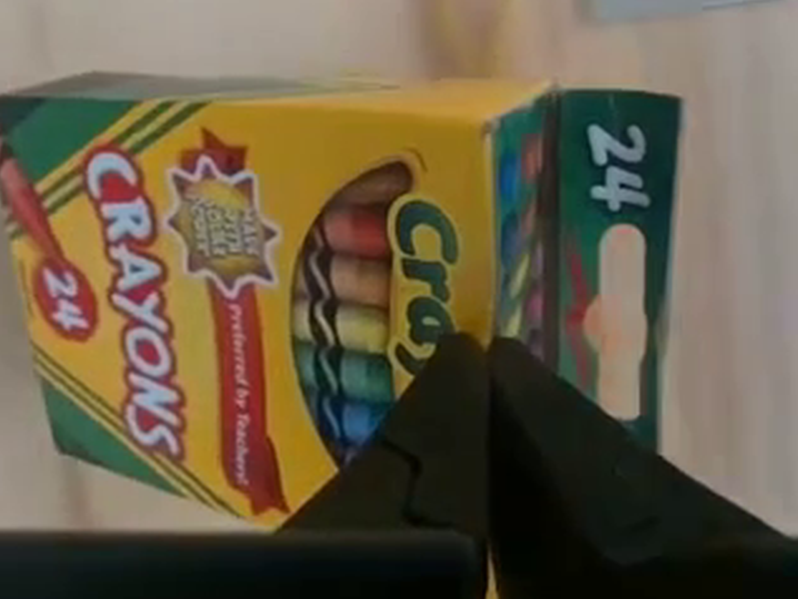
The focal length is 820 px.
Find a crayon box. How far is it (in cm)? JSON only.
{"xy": [265, 225], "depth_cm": 11.5}
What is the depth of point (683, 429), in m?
0.298
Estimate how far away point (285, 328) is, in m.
0.119
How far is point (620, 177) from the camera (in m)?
0.125
